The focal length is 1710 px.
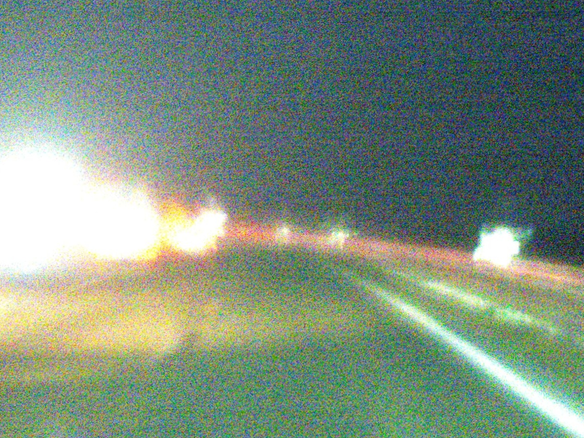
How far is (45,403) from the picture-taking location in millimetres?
14206

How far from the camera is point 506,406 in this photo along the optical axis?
13992 mm

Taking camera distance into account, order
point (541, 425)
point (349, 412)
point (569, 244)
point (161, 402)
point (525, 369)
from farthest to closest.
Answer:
1. point (569, 244)
2. point (525, 369)
3. point (161, 402)
4. point (349, 412)
5. point (541, 425)

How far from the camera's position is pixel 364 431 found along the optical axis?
41.6 ft

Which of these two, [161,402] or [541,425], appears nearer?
[541,425]

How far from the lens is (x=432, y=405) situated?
14628mm

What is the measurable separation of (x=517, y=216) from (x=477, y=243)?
0.78 metres

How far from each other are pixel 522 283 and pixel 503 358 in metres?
6.19

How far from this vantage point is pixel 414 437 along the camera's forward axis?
41.3 ft

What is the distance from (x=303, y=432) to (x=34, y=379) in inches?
197

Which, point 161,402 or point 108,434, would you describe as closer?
point 108,434

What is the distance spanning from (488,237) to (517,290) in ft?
2.93

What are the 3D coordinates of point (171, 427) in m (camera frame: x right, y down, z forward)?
(-0.89, 1.53, 12.61)

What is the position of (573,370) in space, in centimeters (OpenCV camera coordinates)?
(308, 165, 1862)

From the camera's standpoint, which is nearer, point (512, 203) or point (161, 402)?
point (161, 402)

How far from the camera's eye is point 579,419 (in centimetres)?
1372

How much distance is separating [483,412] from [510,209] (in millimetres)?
11871

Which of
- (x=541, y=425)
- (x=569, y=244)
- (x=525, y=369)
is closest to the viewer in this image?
(x=541, y=425)

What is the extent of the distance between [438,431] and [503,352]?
7420 millimetres

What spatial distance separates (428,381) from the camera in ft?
53.8

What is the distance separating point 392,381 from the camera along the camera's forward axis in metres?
16.5

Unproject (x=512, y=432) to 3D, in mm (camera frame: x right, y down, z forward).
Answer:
(1608, 1543, 12411)

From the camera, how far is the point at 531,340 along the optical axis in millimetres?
20911
